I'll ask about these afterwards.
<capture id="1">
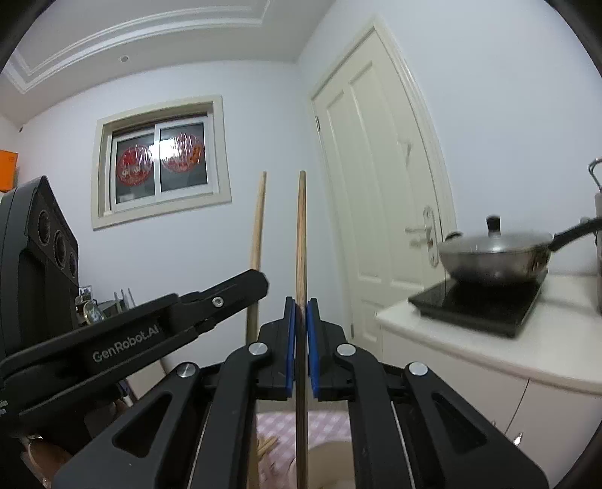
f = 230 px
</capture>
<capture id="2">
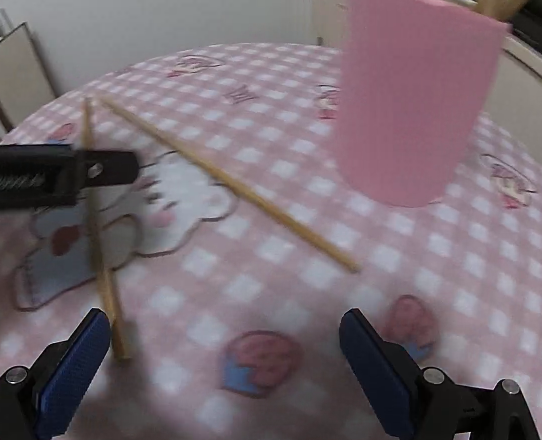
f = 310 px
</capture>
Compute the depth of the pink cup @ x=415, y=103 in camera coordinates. 0.11 m.
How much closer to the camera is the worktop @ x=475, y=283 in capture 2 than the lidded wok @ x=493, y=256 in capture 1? 0.19 m.
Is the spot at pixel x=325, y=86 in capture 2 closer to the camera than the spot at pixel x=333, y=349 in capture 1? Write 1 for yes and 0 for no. 0
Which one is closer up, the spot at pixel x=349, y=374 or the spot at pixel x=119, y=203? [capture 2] The spot at pixel x=349, y=374.
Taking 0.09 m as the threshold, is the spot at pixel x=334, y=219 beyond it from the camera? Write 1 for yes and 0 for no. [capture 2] 1
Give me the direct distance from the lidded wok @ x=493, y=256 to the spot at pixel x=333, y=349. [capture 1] 0.41 m.
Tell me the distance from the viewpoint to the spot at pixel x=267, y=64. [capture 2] 0.25 m.
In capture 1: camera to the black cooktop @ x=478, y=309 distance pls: 0.33 m.
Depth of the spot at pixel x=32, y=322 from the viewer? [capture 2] 0.11 m.
